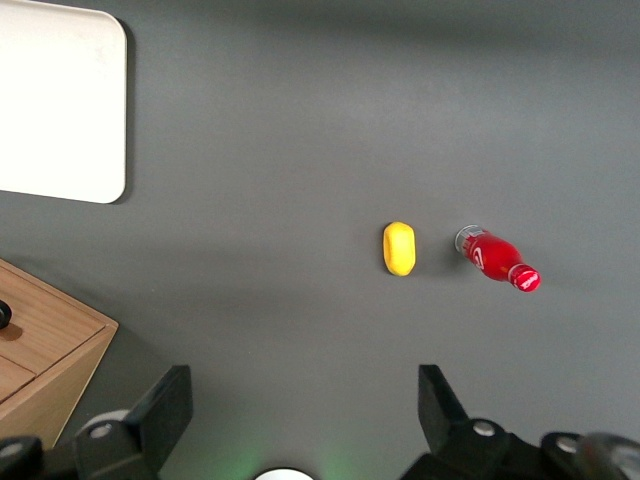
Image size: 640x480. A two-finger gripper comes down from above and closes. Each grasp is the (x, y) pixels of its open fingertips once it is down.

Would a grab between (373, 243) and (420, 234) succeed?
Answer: Yes

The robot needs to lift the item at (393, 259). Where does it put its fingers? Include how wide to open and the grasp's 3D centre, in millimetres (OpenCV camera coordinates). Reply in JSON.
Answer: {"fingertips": [[376, 247], [417, 245]], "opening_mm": 62, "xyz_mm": [109, 10, 583]}

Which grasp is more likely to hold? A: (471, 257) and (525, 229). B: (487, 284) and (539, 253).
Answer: B

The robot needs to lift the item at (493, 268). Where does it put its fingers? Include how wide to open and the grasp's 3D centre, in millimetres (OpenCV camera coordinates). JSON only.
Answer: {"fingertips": [[500, 287], [526, 253]], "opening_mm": 49, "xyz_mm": [221, 36, 449]}

